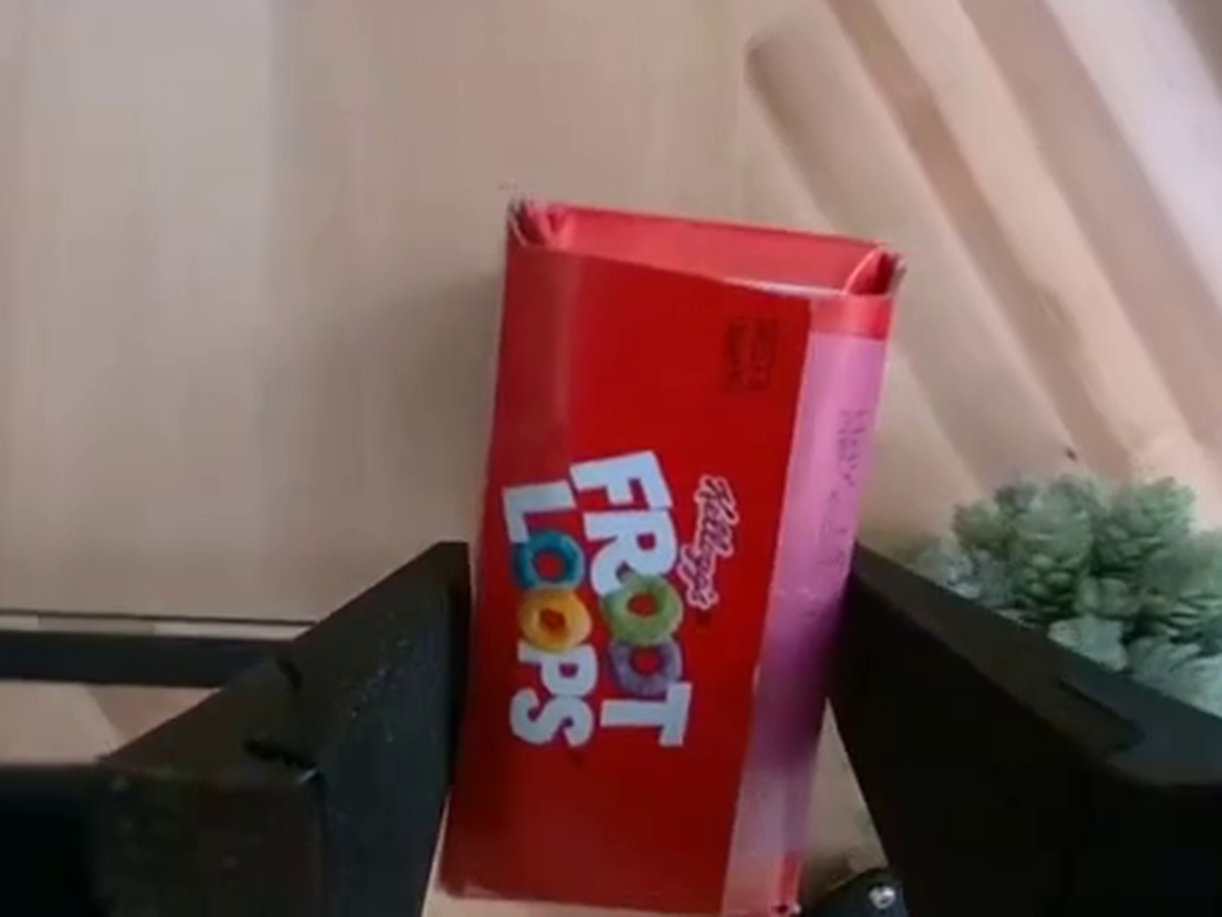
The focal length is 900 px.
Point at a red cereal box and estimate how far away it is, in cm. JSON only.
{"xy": [694, 329], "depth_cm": 8.3}
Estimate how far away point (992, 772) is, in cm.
6.9
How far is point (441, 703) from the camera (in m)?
0.087
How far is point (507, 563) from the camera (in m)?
0.087
